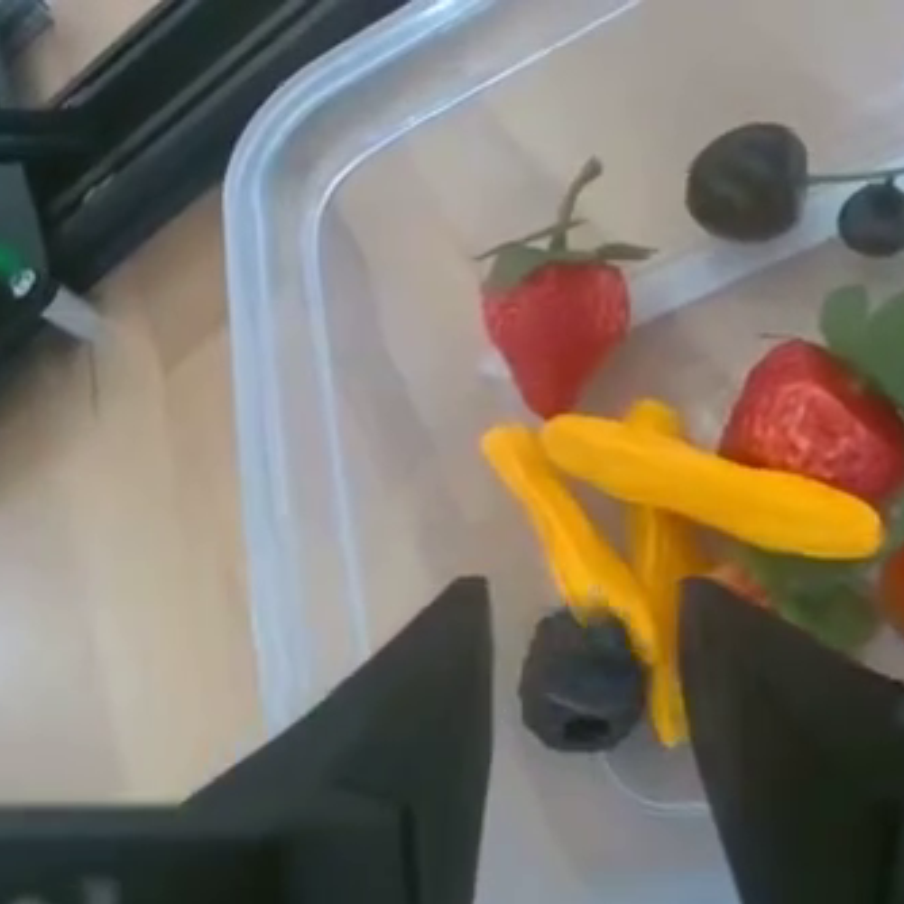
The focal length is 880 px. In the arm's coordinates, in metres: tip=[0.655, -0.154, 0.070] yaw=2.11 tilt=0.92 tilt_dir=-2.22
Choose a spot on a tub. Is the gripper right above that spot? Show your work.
Tub: at (263, 323)
Spot straight below the gripper: (715, 731)
Offset right in the image ≈ -0.058 m
Offset up in the image ≈ 0.064 m
Image right, in the arm's axes = (cos(yaw), sin(yaw)) = (cos(2.11), sin(2.11)) = (-0.513, 0.858)
Image up, in the arm's axes = (-sin(yaw), cos(yaw)) = (-0.858, -0.513)
Move = offset right × image right + offset up × image up = -0.058 × (-0.513, 0.858) + 0.064 × (-0.858, -0.513) = (-0.025, -0.083) m
Target = tip + move = (0.655, -0.154) + (-0.025, -0.083) = (0.630, -0.237) m
Length of the move = √((-0.025)² + (-0.083)²) = 0.087 m
Lined up (within 0.02 m)? 0.087 ≥ 0.02, so no
